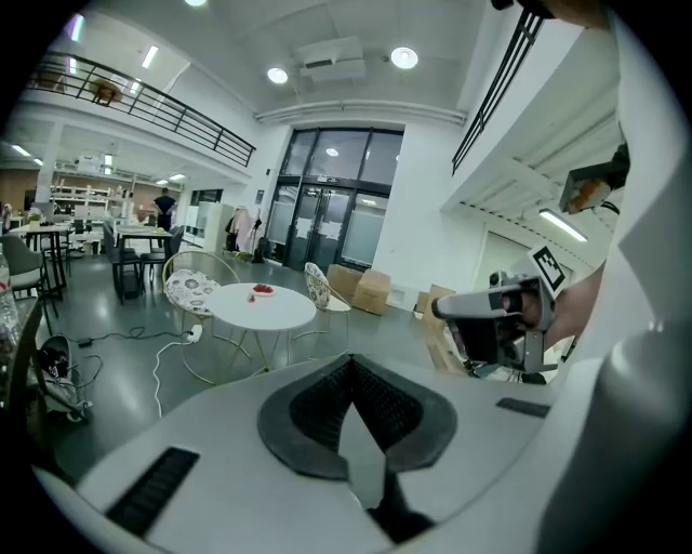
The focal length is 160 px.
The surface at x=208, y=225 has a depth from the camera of 4.33 m.
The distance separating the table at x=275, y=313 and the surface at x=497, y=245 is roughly 4.66 m.
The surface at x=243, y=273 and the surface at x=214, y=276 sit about 0.69 m from each other.
